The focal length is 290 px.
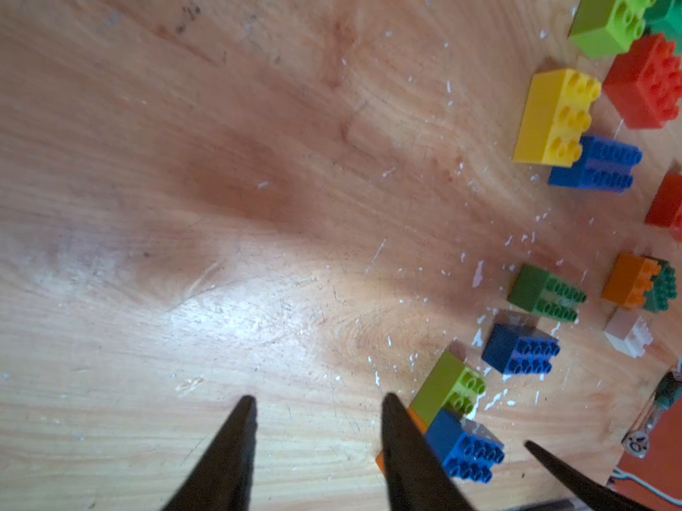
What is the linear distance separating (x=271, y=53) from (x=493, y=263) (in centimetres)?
19.6

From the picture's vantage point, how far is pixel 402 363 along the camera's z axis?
0.207 metres

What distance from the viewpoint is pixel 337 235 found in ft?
0.493

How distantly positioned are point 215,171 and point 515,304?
0.778ft

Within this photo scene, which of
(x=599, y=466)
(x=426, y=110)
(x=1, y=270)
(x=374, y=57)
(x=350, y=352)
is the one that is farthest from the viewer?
(x=599, y=466)

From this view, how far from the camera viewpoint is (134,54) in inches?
3.56

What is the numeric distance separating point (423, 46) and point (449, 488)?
16.3 cm

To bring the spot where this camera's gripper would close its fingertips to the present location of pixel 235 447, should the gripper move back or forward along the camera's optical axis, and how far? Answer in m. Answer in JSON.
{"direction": "back", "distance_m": 0.024}

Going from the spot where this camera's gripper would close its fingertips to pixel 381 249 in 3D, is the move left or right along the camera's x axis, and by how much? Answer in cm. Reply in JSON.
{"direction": "right", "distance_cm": 3.1}

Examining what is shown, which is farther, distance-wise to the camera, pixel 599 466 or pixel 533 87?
pixel 599 466

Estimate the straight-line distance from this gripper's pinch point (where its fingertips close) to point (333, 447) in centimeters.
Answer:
12.8

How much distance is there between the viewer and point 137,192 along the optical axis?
102mm

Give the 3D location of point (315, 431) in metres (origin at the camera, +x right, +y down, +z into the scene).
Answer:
(-0.017, 0.106, 0.187)

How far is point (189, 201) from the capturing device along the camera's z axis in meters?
0.112

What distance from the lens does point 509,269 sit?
9.21 inches

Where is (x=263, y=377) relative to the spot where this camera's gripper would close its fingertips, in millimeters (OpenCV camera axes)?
(-35, 14, 59)

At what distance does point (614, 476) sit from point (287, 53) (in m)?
0.883

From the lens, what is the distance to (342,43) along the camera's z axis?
0.123 metres

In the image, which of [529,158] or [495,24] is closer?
[495,24]

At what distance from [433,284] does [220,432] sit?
156mm

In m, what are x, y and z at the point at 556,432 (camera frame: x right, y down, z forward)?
(0.271, 0.211, 0.393)

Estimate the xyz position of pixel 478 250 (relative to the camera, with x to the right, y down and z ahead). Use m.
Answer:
(0.094, -0.003, 0.209)

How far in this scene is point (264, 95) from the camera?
0.373 feet

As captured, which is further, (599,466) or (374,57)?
(599,466)

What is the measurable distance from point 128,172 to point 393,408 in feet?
0.390

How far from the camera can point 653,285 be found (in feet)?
1.096

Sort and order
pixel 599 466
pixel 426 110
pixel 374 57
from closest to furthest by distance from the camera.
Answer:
pixel 374 57, pixel 426 110, pixel 599 466
